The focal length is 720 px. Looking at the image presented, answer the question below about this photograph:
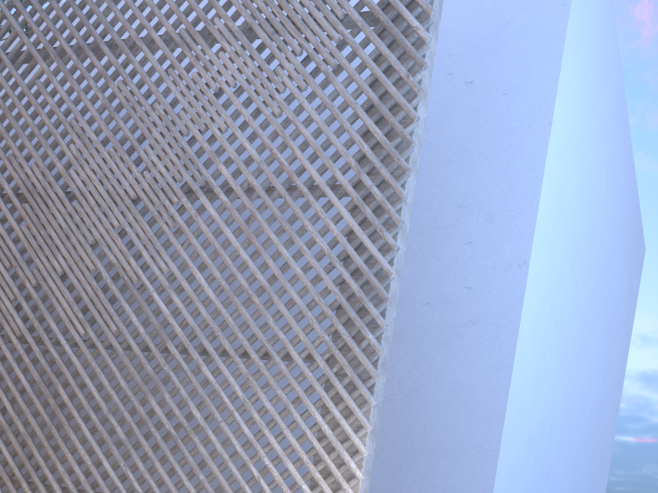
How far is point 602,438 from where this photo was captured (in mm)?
7276

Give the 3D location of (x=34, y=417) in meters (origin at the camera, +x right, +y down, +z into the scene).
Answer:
(-1.57, 0.84, 3.78)

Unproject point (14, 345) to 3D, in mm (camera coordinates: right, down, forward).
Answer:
(-1719, 504, 4047)

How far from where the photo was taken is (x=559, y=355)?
5020mm

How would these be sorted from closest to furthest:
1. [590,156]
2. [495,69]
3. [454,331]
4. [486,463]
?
[486,463] < [454,331] < [495,69] < [590,156]

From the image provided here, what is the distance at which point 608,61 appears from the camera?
5.80 meters

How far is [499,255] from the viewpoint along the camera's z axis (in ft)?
14.0

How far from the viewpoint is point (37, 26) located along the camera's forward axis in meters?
4.66

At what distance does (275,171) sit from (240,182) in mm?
1535

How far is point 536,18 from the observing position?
4714 millimetres

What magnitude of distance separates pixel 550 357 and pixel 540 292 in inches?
23.6

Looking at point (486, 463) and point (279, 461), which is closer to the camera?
point (279, 461)

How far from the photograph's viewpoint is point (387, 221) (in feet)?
11.6

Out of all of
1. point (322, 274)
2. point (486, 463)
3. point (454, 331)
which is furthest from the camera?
point (454, 331)

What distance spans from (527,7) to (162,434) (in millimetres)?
3277

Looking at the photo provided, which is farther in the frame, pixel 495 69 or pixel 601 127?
pixel 601 127

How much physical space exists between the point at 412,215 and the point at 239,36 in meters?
1.29

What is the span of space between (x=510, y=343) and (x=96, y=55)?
266 cm

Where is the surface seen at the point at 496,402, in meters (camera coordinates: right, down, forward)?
(0.92, 0.78, 3.91)

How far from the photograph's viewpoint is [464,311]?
4.22m

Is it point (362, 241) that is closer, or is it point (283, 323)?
point (362, 241)

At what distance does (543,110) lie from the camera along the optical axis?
176 inches

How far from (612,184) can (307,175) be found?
2731mm
